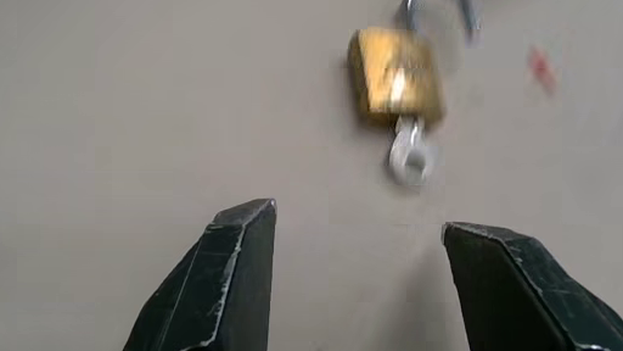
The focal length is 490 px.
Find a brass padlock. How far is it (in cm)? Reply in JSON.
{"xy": [394, 76], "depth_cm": 12.6}
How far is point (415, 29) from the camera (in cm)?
13.9
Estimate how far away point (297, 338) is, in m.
0.10
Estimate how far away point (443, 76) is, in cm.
13.8
